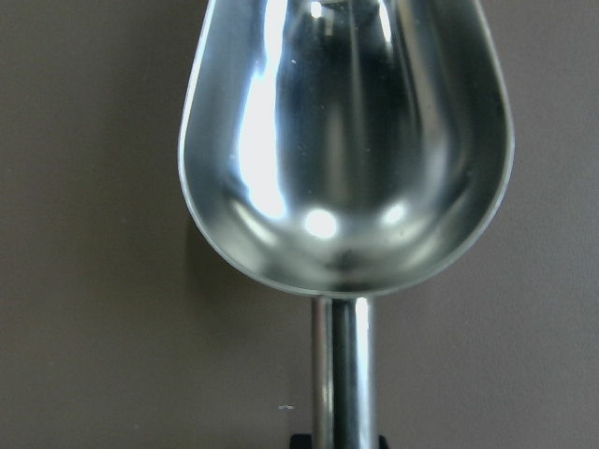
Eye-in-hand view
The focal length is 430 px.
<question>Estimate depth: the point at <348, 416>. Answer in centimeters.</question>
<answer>11.0 cm.</answer>
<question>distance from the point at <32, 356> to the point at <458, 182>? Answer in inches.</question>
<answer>7.1 in.</answer>
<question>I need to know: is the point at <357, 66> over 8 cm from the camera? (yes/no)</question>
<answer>Yes.</answer>
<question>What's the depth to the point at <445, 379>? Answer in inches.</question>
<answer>6.5 in.</answer>
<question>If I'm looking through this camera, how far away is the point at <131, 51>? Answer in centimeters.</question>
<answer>18.2 cm.</answer>
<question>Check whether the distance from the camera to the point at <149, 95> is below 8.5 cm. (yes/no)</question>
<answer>No.</answer>
